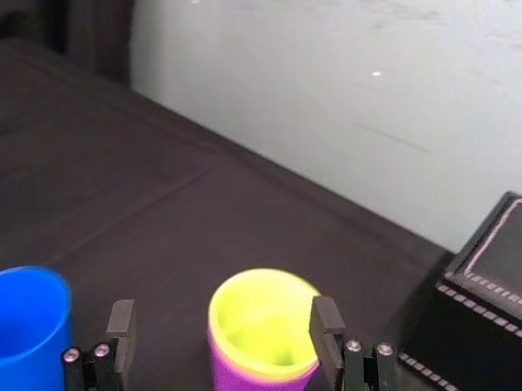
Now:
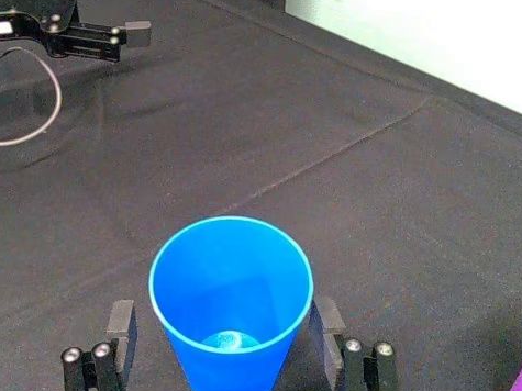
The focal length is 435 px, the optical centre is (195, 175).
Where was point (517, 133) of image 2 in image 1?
[276, 182]
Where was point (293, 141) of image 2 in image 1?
[111, 199]
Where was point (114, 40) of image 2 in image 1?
out of view
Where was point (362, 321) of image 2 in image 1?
[141, 336]
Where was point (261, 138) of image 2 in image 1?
[84, 199]
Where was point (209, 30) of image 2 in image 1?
[52, 102]
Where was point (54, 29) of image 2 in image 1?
out of view
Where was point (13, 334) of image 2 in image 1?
out of view
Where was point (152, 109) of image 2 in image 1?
out of view
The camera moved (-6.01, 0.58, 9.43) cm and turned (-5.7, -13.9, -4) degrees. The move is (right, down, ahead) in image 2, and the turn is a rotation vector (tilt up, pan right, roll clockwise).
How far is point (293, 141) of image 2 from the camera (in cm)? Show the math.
In image 1: (111, 199)
Lens distortion: small
With the camera's turn undone = (111, 199) rotated by (5.7, 13.9, 4) degrees = (218, 153)
Parallax in x = 218 - 293 = -75 px
Pixels from centre = 218 - 195 = 23 px
Depth = (focal length × move right - pixels from centre × move ahead) / parallax = (435 × (-6.01) - 23 × 9.43) / (-75) = (-2614.35 - 216.89) / (-75) = -2831.24 / (-75) = 37.7 cm
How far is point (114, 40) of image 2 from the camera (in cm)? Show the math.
In image 1: out of view, so can't triangulate
Estimated depth ≈ 30.8 cm
